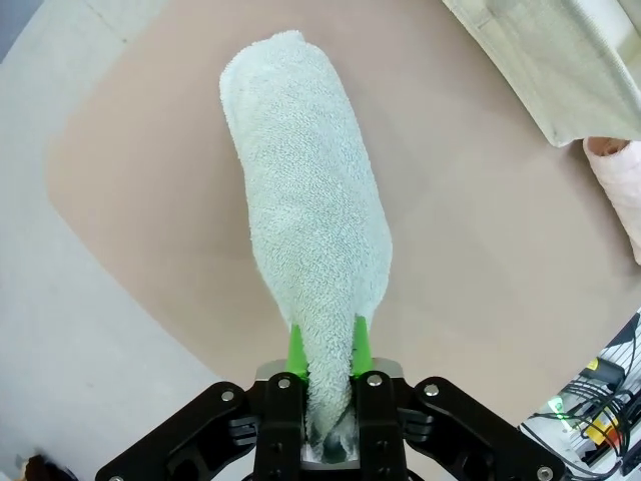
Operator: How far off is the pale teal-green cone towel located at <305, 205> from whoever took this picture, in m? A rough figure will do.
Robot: 0.15
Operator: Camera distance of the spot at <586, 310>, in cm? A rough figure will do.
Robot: 33
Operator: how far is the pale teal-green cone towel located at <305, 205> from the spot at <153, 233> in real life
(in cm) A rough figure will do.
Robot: 20
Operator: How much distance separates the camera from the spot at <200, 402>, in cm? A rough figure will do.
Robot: 10
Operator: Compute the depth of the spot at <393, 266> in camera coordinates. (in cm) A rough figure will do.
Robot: 31
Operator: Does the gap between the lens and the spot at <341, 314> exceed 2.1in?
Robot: Yep
